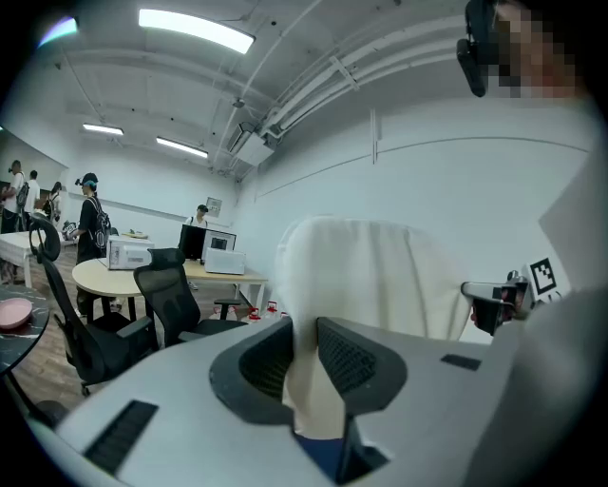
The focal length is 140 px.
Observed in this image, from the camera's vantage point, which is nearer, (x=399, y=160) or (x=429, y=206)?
(x=429, y=206)

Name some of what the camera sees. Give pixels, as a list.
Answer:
- cream cloth (313, 381)

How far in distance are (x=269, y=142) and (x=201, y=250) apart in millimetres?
2120

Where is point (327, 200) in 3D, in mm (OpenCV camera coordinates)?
(243, -458, 1446)

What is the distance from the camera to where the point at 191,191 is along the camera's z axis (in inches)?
142.90

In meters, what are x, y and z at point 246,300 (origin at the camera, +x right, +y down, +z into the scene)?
(-1.172, 1.145, 2.724)

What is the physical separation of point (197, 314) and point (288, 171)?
7.479 ft

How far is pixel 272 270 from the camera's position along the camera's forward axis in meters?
2.032

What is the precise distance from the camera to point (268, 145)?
225.5 centimetres

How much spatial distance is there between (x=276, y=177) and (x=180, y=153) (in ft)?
11.072

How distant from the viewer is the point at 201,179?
3762 mm

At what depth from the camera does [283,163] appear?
240.8 cm

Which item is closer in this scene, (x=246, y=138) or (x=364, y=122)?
(x=364, y=122)

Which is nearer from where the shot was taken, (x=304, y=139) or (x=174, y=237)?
(x=304, y=139)

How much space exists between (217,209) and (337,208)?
14.588 feet

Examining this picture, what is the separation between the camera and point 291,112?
1511 mm

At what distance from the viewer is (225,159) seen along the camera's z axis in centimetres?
338.7

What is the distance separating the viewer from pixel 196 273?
1364mm
